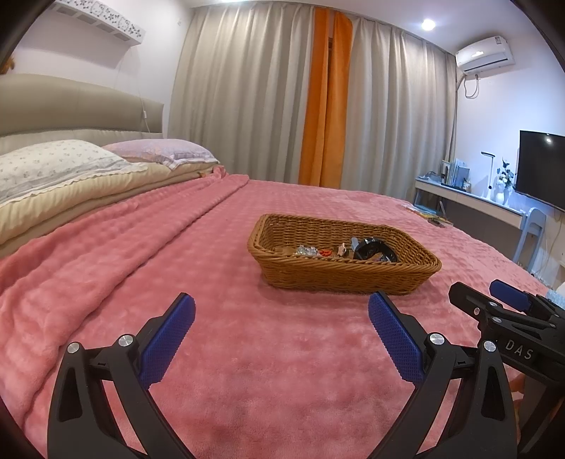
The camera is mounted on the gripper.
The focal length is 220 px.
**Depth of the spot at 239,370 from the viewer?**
~15.8cm

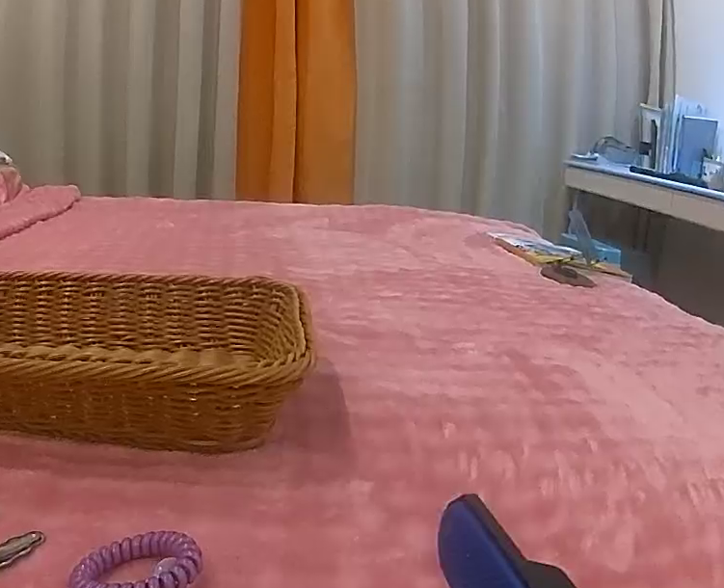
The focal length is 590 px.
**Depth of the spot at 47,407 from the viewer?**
~29.3cm

